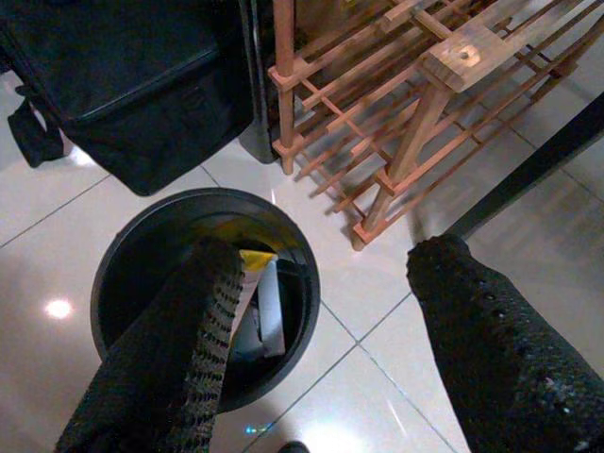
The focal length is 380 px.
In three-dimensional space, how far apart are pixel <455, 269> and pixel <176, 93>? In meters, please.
Approx. 0.568 meters.
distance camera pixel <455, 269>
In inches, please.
Approx. 3.2 inches.
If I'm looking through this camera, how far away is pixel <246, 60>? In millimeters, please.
Approx. 517 millimeters.
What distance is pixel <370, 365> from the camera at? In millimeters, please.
Approx. 635 millimeters.
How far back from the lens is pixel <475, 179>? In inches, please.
Approx. 29.5 inches.
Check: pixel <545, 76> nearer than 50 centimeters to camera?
No.
